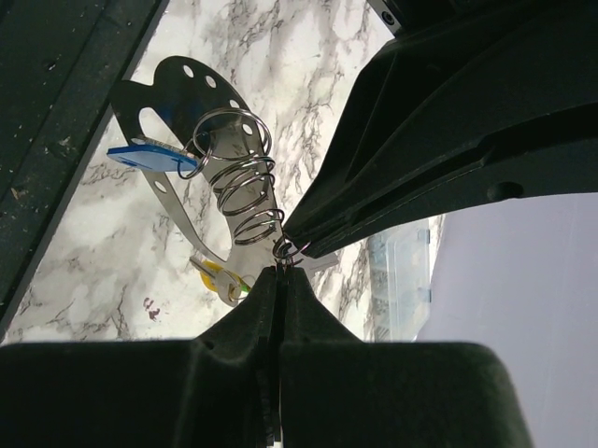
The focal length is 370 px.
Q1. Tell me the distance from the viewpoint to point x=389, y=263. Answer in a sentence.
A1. Relative to the camera, point x=389, y=263 sits at a depth of 54.7 cm.

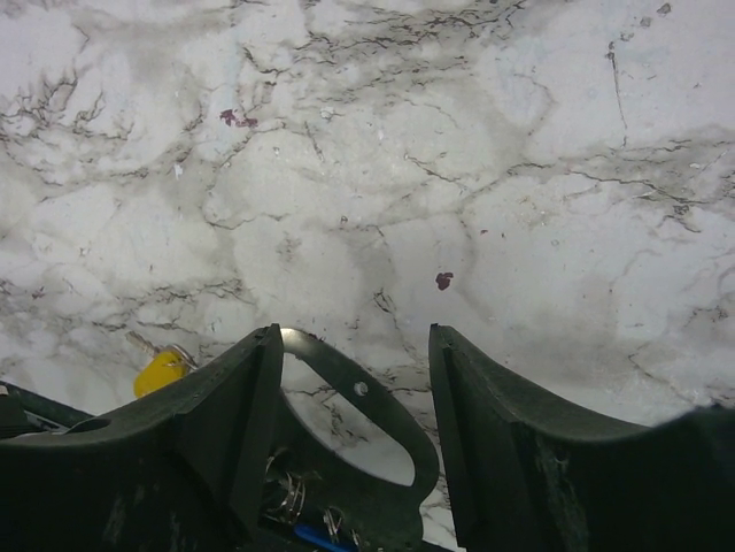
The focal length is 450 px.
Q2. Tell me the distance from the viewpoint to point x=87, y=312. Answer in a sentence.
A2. Relative to the camera, point x=87, y=312 sits at a depth of 30.4 cm.

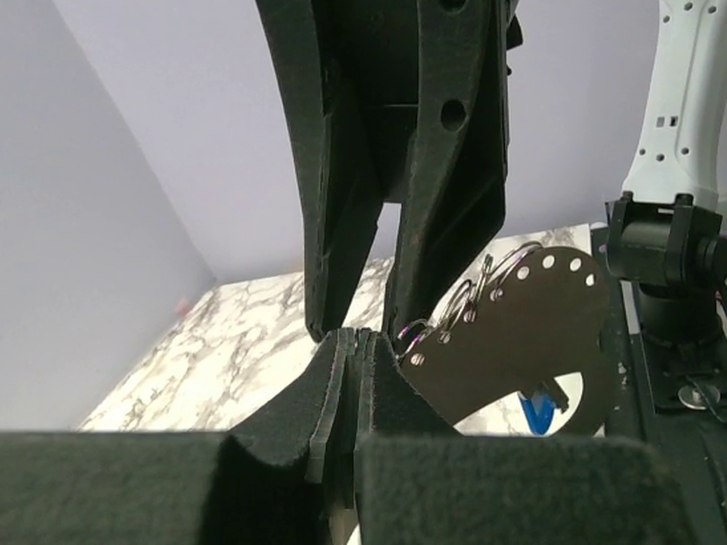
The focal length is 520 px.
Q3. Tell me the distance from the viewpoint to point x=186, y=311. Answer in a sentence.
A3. Relative to the camera, point x=186, y=311 sits at a depth of 98.3 cm.

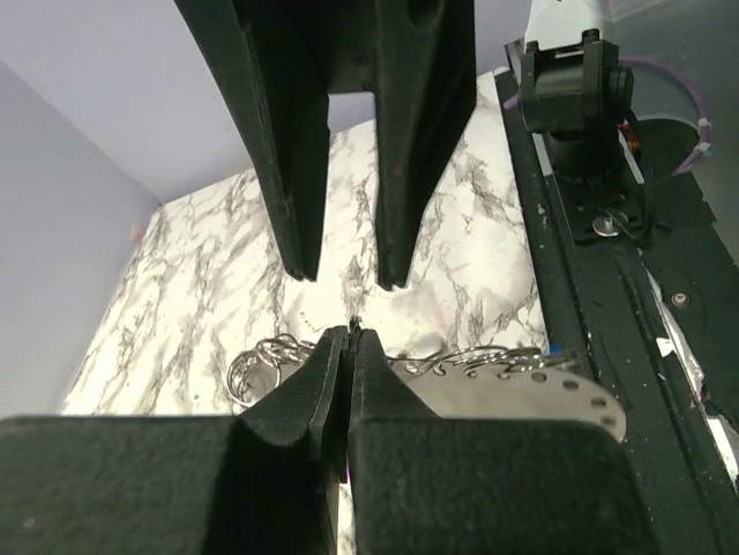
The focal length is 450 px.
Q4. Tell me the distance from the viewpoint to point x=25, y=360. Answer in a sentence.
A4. Relative to the camera, point x=25, y=360 sits at a depth of 66.6 cm.

